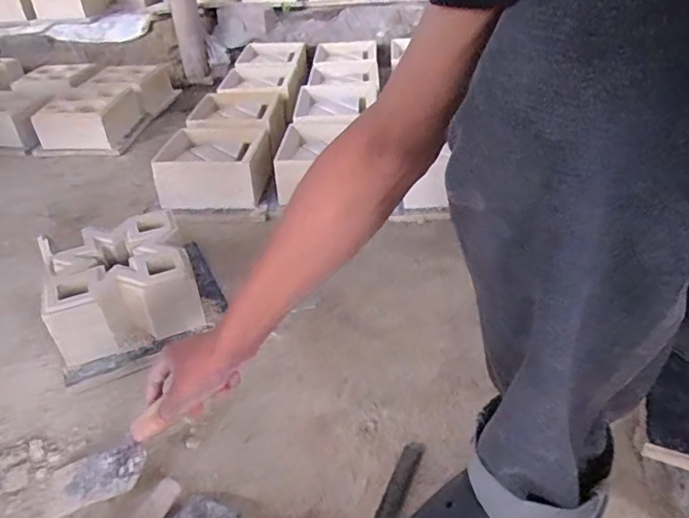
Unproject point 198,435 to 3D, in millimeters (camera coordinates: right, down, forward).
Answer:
(-187, 226, 661)

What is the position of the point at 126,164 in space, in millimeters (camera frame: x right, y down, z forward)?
(-575, -250, 1361)

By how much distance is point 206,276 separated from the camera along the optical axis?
2.966ft

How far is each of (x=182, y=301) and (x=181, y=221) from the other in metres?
0.279

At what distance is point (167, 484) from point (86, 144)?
1.100 m

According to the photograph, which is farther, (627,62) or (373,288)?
(373,288)

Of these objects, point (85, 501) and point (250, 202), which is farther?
point (250, 202)

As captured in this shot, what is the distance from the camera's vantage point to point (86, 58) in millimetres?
1966

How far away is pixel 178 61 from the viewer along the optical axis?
204.0 centimetres

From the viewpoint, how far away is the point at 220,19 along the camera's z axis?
201.6 cm

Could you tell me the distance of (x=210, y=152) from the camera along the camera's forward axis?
1.104 meters

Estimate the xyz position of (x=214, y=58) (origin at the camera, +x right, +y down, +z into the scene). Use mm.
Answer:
(-498, -770, 1979)

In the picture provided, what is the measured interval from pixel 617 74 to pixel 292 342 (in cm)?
64.6

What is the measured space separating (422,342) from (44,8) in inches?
88.93

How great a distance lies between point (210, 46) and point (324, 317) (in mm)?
1552

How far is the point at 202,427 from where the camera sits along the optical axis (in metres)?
0.670

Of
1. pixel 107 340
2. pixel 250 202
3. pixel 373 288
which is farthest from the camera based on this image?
pixel 250 202

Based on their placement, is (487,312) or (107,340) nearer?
(487,312)

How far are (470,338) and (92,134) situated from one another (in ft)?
3.795

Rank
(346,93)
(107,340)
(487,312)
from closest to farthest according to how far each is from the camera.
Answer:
(487,312)
(107,340)
(346,93)

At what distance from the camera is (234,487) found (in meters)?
0.603

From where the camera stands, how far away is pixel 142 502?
1.933 ft

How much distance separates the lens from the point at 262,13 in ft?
6.404
